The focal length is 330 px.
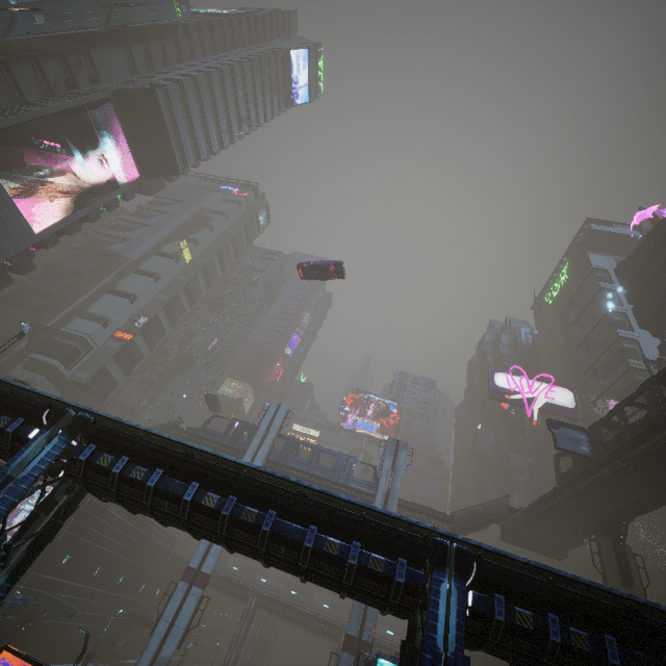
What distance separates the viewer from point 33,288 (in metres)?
55.5

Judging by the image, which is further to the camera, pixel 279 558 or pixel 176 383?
pixel 176 383

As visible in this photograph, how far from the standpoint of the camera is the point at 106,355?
50.1m

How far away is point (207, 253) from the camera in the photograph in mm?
69188

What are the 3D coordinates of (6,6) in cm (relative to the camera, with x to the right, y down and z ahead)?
(-2616, -2616, 2670)

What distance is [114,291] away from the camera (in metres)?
55.9

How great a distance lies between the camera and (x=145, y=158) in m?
40.0

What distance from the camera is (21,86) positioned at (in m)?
30.0

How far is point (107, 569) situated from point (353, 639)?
92.0 feet

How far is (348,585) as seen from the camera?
9398mm

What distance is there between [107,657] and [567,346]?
8189 centimetres

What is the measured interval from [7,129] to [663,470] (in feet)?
245

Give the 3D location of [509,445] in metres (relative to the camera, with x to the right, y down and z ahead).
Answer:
(39.93, 25.56, 75.38)

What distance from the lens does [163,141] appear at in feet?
130

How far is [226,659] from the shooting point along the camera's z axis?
43500 millimetres

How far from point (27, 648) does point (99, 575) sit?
6.81 metres

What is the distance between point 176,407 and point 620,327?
7683 centimetres

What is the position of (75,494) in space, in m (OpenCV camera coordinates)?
(-9.88, 6.21, 12.77)

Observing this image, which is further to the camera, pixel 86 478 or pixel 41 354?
pixel 41 354

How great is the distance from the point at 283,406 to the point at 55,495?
27.0 meters

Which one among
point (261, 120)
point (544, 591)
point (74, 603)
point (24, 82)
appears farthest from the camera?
point (261, 120)

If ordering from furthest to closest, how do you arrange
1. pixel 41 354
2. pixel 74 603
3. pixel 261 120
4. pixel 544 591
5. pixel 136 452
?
pixel 261 120, pixel 41 354, pixel 74 603, pixel 136 452, pixel 544 591
